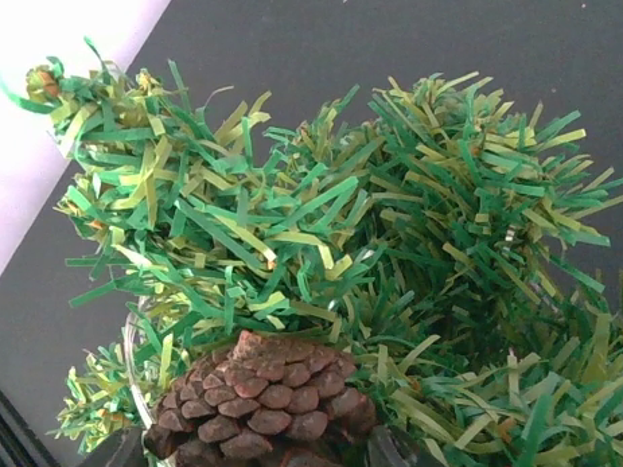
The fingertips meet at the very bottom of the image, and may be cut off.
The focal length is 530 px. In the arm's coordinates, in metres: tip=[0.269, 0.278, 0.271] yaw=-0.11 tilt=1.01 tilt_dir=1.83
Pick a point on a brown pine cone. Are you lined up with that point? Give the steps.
Brown pine cone: pixel (261, 432)
Where the gripper would land if lowered straight down: (257, 454)
Gap right in the image ≈ 0.005 m
Gap up in the image ≈ 0.003 m
Image right, in the arm's axes = (cos(yaw), sin(yaw)) = (cos(-0.11), sin(-0.11)) = (0.994, -0.110)
Image up, in the arm's axes = (-sin(yaw), cos(yaw)) = (0.110, 0.994)
Move = gap right × image right + gap up × image up = 0.005 × (0.994, -0.110) + 0.003 × (0.110, 0.994) = (0.005, 0.002) m
Target = tip + move = (0.269, 0.278) + (0.005, 0.002) = (0.274, 0.280) m
Distance to move = √(0.005² + 0.002²) = 0.005 m
Lined up (within 0.02 m)? 0.005 < 0.02, so yes
